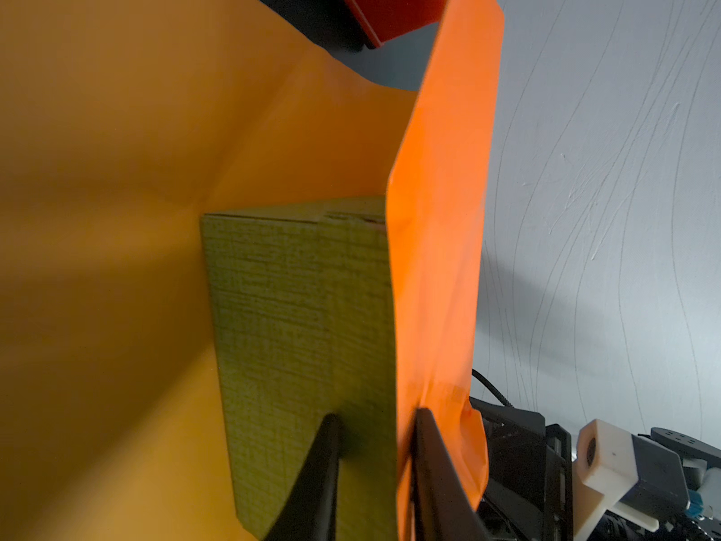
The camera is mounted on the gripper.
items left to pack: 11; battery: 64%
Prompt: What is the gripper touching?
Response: the edge of an orange bag or sheet

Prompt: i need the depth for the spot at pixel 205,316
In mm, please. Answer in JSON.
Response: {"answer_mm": 101}

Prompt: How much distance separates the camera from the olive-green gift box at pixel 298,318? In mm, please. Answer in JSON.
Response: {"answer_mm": 84}

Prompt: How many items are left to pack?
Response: There are 11 items left to pack.

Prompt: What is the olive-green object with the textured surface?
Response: a box

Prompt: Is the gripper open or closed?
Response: The gripper is partly open, with a gap between its fingers.

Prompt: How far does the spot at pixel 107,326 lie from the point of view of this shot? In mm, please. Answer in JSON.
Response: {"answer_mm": 79}

